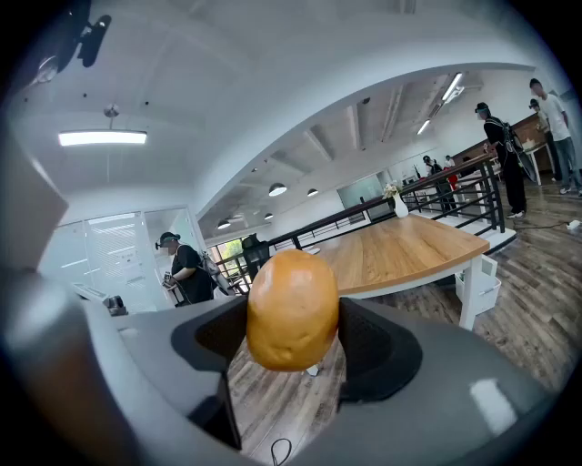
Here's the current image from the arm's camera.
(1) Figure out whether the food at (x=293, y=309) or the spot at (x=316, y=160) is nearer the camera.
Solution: The food at (x=293, y=309), by the look of it.
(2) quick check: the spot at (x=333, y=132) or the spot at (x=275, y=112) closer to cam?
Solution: The spot at (x=275, y=112), by the look of it.
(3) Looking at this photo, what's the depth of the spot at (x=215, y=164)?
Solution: It's roughly 2.26 m from the lens.
